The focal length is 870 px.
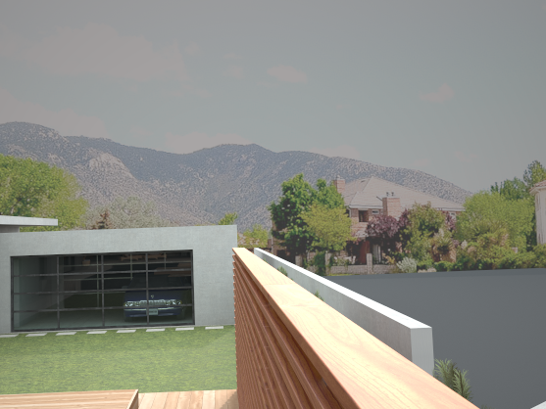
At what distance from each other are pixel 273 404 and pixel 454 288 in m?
39.4

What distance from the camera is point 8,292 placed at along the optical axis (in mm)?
24248

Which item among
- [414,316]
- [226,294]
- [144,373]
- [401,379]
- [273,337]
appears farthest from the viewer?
[414,316]

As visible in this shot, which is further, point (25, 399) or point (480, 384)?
point (480, 384)

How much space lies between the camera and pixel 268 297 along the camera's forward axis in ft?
10.6

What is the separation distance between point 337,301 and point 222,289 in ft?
42.9

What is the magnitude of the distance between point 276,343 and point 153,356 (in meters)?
15.9

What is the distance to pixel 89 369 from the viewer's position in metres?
17.1

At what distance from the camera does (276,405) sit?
2930 mm

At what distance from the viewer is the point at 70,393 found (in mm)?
9633

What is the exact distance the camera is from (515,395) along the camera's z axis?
631 inches

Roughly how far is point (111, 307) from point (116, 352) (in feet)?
17.2

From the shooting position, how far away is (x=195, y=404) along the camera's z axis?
10.1 metres

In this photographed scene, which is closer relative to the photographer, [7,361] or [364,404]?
[364,404]

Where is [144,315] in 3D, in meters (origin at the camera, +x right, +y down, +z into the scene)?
(-3.62, 3.12, 24.62)

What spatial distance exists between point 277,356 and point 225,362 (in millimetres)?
14840

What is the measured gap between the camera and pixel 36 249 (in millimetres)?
24327

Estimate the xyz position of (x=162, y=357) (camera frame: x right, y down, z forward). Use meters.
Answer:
(-2.33, 3.20, 18.39)

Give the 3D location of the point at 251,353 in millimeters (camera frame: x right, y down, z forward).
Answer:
(-133, 897, 5314)

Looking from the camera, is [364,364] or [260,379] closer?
[364,364]

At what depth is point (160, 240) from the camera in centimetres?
2455

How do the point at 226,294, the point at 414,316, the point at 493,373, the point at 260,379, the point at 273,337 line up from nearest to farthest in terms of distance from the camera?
the point at 273,337 → the point at 260,379 → the point at 493,373 → the point at 226,294 → the point at 414,316

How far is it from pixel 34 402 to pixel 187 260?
15.6 m
